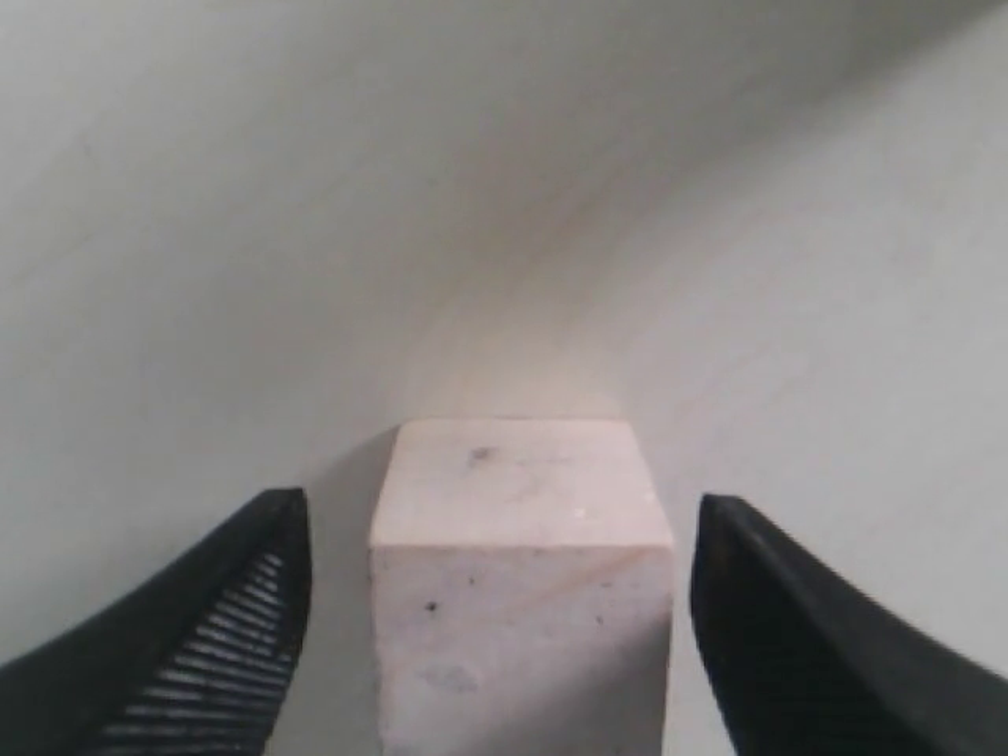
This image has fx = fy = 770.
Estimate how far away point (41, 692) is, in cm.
6.5
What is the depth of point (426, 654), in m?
0.105
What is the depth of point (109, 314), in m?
0.131
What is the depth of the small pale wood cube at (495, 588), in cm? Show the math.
Real size ~ 3.9 cm
Edges: (374, 588), (671, 588)
Apparent size = 671 - 374 = 297 px
Distance from the camera = focal length * real size / apparent size = 770 * 3.9 / 297 = 10.1 cm
